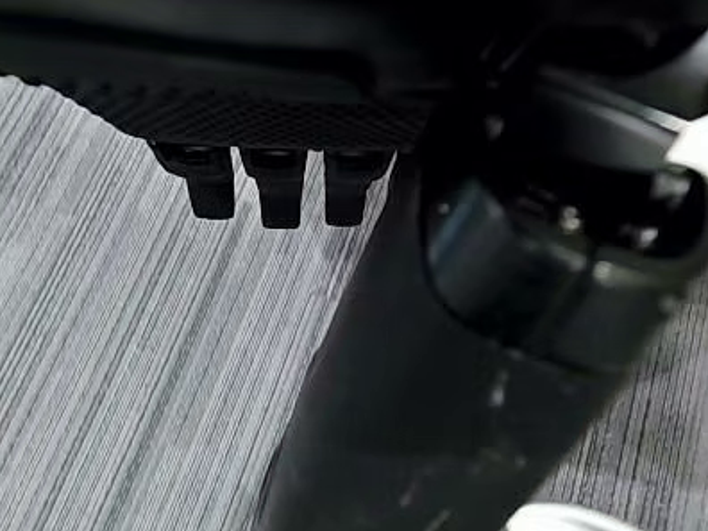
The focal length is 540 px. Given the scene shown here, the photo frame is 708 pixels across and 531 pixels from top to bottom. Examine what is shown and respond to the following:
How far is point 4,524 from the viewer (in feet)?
1.87

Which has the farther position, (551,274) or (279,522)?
(279,522)

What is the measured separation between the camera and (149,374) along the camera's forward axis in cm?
62.7

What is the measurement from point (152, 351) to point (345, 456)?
2.015ft

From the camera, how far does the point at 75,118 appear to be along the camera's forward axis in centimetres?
75.4

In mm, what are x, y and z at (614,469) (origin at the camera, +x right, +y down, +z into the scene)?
(281, 222, 593)

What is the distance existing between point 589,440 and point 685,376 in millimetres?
134

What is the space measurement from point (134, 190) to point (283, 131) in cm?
70.3

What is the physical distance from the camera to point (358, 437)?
2.95 inches

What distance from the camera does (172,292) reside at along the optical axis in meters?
0.66

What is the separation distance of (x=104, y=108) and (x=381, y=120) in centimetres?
3.5

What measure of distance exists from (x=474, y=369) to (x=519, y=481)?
0.059 feet

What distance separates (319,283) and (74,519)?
1.256 feet

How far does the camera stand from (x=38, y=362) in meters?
0.63

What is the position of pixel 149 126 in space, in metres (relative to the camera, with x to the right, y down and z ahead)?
(-0.028, -0.019, 0.074)

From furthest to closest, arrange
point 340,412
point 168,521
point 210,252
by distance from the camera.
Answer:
point 210,252, point 168,521, point 340,412

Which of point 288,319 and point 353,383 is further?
point 288,319

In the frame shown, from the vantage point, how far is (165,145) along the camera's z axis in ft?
0.32

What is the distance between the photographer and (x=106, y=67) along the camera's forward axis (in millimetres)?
53

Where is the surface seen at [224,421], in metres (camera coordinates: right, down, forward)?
(-0.149, 0.179, 0.608)

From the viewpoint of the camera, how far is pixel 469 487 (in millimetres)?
70

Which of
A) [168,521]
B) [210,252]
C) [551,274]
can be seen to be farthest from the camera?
[210,252]
